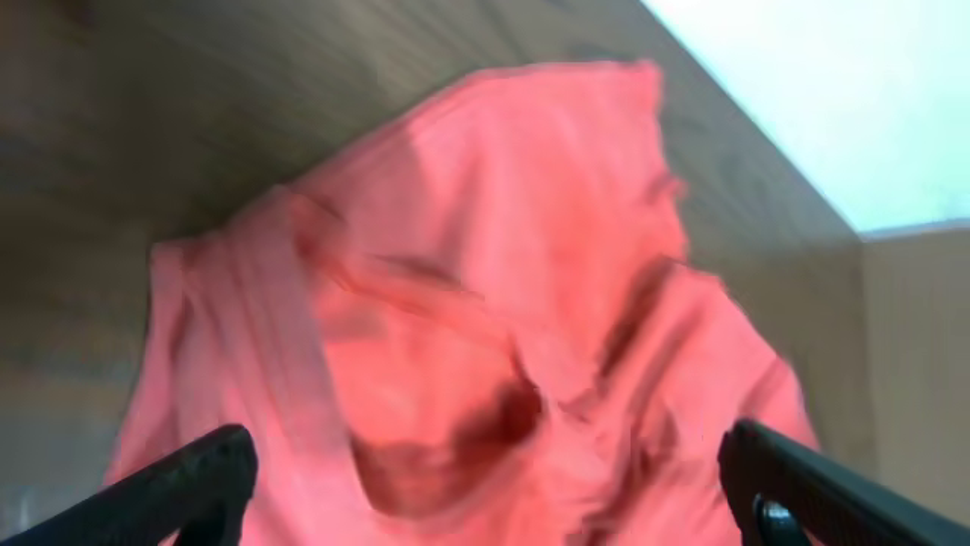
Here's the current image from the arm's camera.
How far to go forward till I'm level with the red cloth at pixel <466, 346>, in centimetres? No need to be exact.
13
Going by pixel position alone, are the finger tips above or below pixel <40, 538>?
above
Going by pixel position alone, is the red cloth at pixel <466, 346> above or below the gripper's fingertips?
above
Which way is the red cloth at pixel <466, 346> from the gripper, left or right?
left
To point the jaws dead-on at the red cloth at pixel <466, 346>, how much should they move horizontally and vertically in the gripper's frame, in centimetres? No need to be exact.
1 to the left and 6 down
